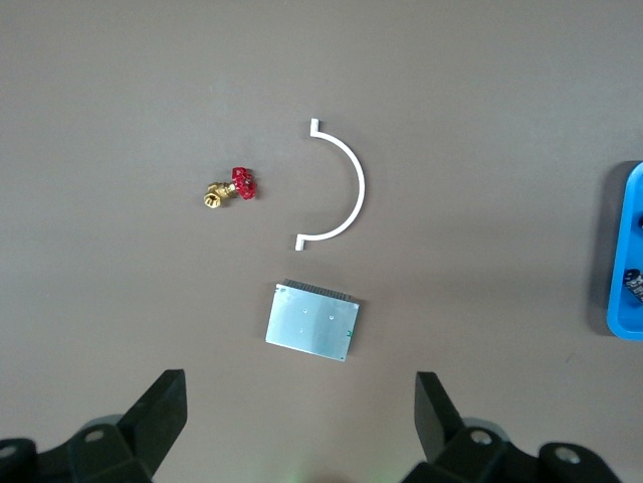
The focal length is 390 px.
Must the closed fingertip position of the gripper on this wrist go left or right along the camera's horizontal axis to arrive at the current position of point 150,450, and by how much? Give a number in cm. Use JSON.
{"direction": "left", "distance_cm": 4.5}

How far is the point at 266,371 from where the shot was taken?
26.08 inches

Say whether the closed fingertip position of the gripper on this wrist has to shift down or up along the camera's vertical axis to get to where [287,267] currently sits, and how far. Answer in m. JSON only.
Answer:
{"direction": "up", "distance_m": 0.028}

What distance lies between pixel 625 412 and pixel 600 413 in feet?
0.121

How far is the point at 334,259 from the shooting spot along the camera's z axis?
2.039 ft

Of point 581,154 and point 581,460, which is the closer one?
point 581,460

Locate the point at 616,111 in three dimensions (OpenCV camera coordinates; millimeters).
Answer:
(411, -190, 545)

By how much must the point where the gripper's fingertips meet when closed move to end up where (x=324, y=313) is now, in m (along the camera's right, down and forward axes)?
(0.009, 0.042, 0.436)

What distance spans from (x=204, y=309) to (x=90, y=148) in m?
0.319

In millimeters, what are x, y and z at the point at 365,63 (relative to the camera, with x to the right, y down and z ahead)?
(59, -265, 565)

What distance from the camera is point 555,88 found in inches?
21.53

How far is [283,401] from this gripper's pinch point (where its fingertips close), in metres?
0.548

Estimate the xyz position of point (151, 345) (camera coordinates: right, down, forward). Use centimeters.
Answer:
(-30.2, 17.4, 67.5)

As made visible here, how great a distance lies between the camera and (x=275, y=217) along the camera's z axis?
619 millimetres

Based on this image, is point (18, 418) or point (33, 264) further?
point (18, 418)

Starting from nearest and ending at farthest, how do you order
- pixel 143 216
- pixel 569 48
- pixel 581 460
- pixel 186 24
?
pixel 581 460
pixel 569 48
pixel 186 24
pixel 143 216

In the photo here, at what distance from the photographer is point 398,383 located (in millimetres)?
644

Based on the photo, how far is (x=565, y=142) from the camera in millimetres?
558

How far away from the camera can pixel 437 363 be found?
63.2 cm

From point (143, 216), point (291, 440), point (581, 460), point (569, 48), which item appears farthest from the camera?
point (291, 440)

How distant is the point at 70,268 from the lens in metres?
0.664

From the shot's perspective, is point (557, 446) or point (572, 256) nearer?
point (557, 446)

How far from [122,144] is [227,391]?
448 millimetres

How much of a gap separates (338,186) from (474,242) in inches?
8.89

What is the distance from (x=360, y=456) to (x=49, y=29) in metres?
0.855

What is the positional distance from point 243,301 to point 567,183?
0.530 m

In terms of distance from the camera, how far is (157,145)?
61.5cm
